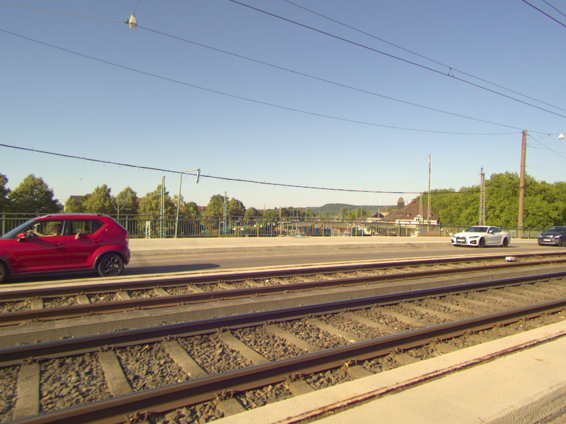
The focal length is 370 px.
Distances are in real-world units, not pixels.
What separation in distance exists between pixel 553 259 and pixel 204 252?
40.7ft

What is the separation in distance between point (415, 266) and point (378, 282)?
4.05 meters

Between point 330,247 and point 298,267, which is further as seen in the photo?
point 330,247

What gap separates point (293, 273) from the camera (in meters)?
8.81

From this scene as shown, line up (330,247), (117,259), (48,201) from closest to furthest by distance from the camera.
(117,259) < (330,247) < (48,201)

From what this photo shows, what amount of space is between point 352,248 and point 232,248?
585 centimetres

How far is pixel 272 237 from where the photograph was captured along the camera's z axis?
20.4 meters

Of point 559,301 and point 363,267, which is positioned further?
point 363,267

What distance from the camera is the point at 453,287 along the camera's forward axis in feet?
24.2

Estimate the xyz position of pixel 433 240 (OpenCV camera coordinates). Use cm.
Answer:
(994, 184, 2516)

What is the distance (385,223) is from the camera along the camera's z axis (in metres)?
29.3

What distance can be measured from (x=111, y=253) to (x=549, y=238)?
34.1 metres

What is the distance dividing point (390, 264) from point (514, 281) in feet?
9.89

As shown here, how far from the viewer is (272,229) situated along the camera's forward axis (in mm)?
23650

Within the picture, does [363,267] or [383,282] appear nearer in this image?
[383,282]

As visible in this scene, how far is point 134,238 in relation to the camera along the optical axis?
9248 millimetres

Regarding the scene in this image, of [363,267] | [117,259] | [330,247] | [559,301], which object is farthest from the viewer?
[330,247]

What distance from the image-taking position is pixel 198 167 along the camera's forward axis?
18931 millimetres

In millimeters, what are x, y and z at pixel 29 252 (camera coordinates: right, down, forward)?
(-5624, 858, 7894)

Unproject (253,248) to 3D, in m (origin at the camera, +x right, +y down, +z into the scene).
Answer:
(-1.38, 1.63, 17.18)

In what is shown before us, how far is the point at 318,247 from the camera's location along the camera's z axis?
18.2m

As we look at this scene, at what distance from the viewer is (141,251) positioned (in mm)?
9297

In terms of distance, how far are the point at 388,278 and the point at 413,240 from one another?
655 inches
